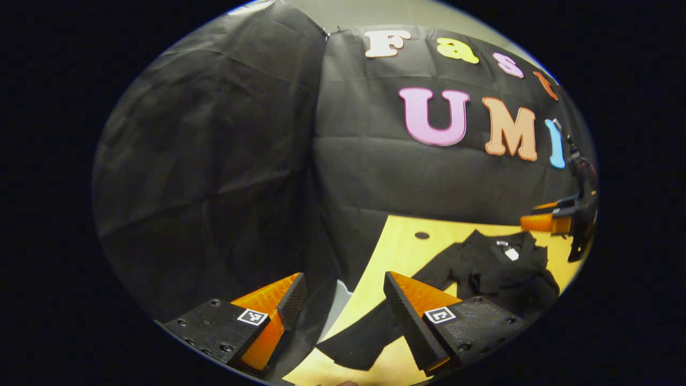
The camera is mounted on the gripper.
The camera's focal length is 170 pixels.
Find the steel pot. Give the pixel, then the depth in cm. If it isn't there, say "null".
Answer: null
